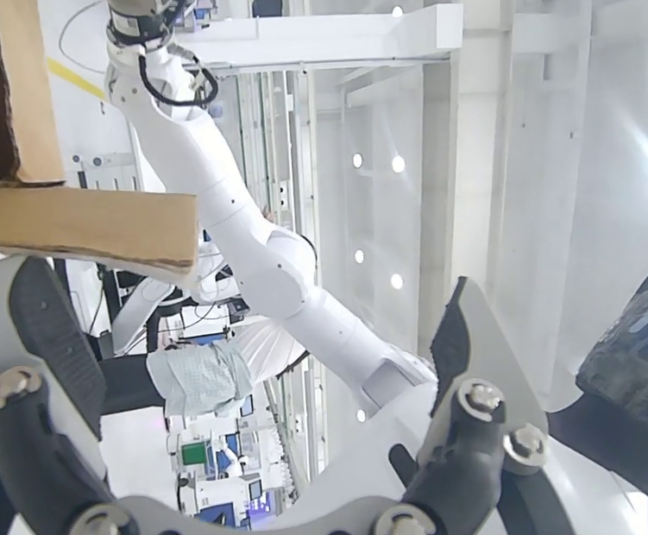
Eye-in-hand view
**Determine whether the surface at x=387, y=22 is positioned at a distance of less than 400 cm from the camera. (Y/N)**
N

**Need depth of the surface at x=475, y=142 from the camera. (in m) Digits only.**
8.203

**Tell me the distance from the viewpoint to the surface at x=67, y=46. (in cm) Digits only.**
292.2

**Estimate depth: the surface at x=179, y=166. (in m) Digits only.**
0.520

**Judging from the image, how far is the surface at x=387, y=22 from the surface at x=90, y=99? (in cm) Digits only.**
609.9

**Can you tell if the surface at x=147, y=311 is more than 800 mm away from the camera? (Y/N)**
Y

